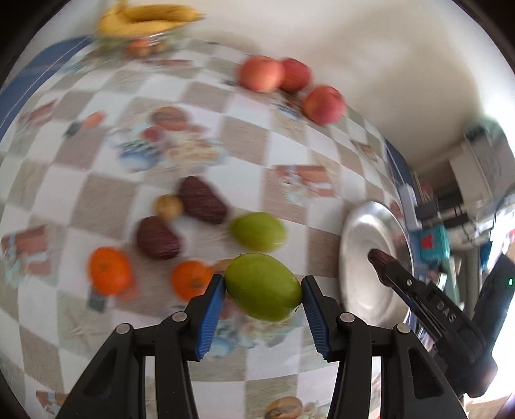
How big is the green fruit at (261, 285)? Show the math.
Actual span ~ 4.5 cm
Opposite edges: (232, 261), (292, 311)
Span in the image = sqrt((292 - 232)**2 + (311 - 261)**2) = 78 px
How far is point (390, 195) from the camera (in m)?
0.36
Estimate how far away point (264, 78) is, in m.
0.24
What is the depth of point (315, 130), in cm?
30.8
